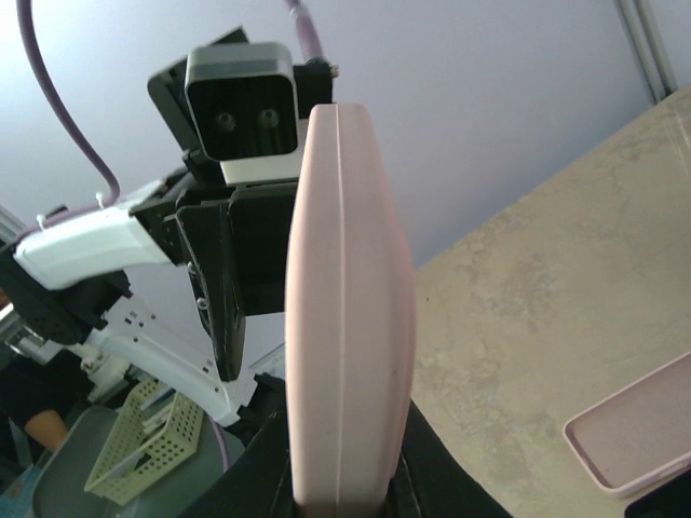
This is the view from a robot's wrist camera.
Question: sideways + vertical offset from gripper axis to the phone near (671, 501)
Use cm.
Answer: right: 24.2 centimeters; down: 23.2 centimeters

Question: sideways + vertical offset from gripper axis to the pink case near (629, 439)
Use cm.
Answer: right: 24.5 centimeters; down: 23.1 centimeters

